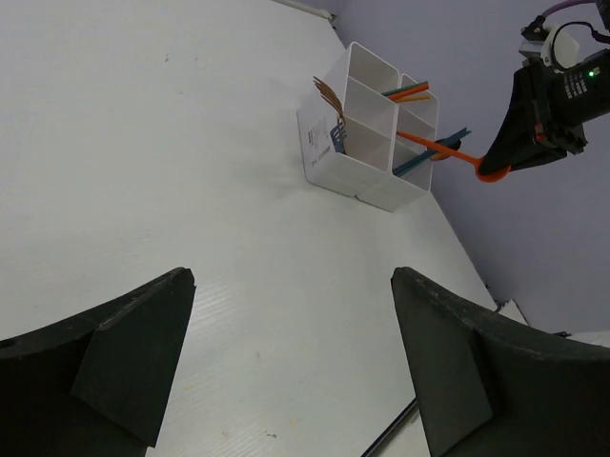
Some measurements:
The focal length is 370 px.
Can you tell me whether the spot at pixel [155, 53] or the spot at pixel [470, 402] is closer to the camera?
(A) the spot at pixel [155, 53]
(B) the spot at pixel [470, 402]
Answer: (B)
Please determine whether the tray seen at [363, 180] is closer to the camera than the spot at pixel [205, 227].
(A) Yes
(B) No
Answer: (B)
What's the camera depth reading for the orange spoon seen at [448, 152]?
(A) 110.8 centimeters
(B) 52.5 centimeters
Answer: (B)
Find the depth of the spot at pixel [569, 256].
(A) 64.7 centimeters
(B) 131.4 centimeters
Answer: (A)
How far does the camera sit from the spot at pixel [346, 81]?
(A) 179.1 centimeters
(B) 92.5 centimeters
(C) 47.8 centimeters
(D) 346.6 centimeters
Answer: (C)
